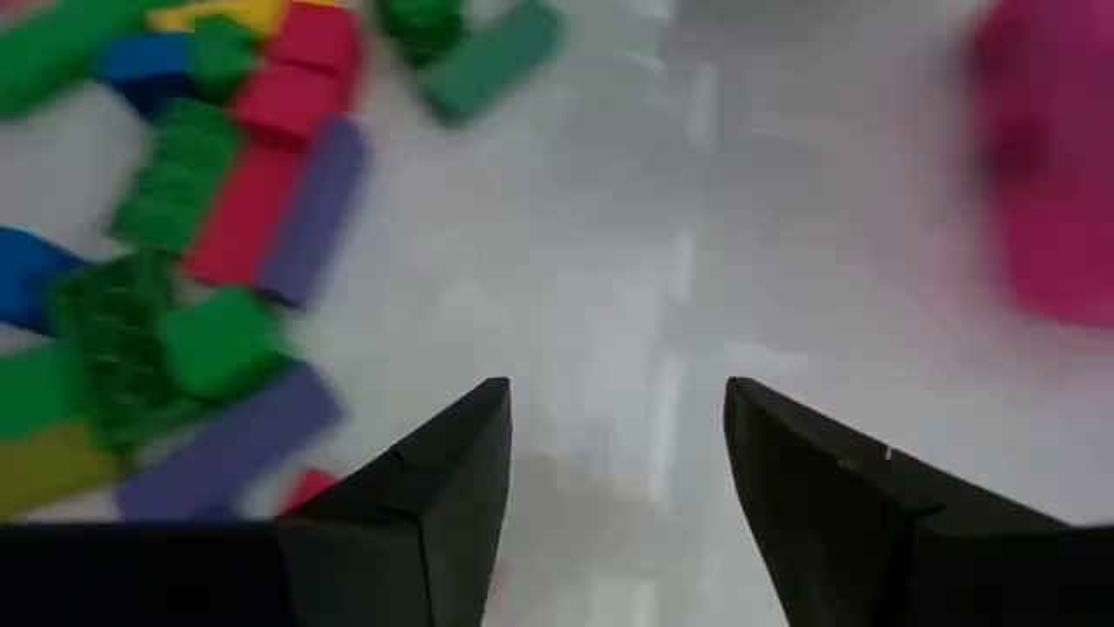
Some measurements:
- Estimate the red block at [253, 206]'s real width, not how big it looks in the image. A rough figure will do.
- 3 cm
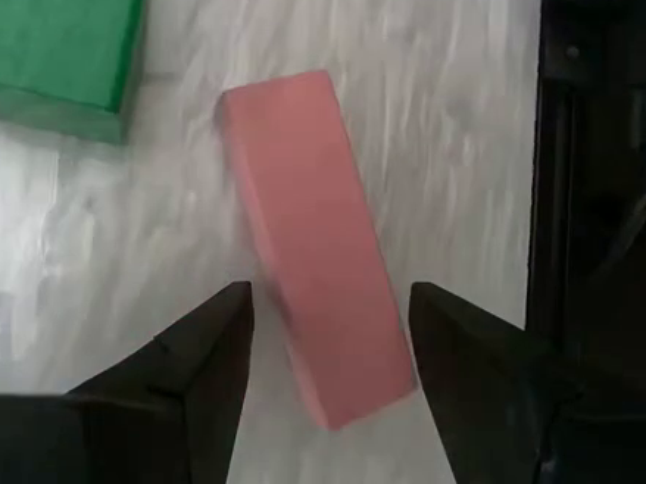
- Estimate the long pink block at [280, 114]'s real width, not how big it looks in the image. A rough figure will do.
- 3 cm
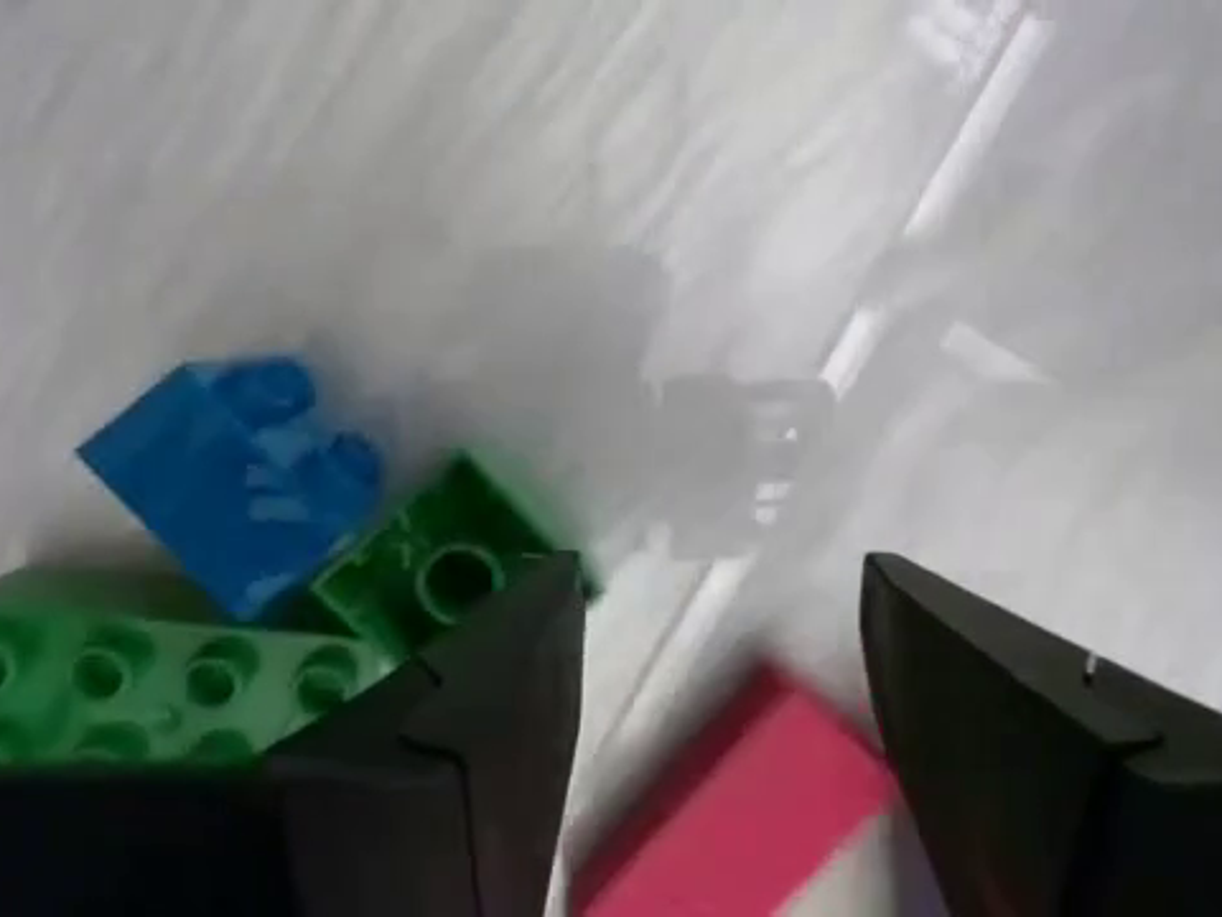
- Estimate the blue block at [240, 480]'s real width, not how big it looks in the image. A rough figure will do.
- 3 cm
